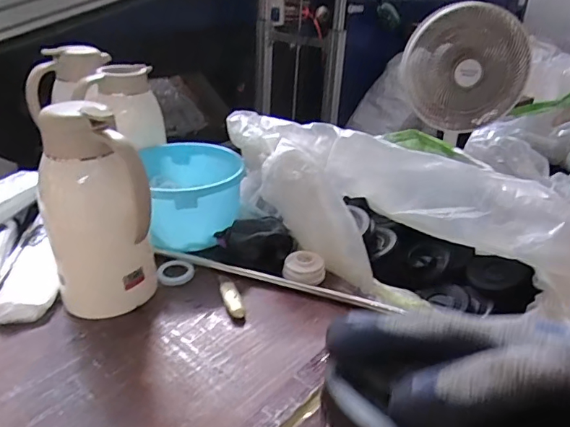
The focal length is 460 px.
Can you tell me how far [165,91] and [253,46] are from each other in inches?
26.21

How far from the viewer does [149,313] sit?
0.683 m

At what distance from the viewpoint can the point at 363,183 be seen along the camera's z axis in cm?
94.9

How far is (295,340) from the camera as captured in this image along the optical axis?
637 mm

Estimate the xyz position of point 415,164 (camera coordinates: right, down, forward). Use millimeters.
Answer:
(246, -93, 855)

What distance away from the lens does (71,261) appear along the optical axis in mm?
646

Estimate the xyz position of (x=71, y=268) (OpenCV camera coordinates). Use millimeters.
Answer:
(-287, 74, 648)

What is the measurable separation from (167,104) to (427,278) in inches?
82.06

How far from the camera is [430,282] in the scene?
0.988 meters

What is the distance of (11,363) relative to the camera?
60.0 cm

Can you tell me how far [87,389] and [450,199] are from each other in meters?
0.701

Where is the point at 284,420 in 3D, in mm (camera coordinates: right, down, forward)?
(0, 233, 525)

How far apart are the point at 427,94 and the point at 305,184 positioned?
0.726 m

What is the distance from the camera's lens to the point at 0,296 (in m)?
0.683

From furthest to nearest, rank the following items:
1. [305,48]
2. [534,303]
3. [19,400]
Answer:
[305,48]
[534,303]
[19,400]

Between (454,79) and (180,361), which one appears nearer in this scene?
(180,361)

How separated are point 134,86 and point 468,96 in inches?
38.29

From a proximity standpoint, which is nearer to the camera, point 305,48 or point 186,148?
point 186,148

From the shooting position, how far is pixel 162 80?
8.867 ft

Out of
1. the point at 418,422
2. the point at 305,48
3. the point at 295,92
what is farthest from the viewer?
the point at 295,92

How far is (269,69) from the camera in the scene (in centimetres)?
249.1

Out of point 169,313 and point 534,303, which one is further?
point 534,303

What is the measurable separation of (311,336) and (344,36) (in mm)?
1901
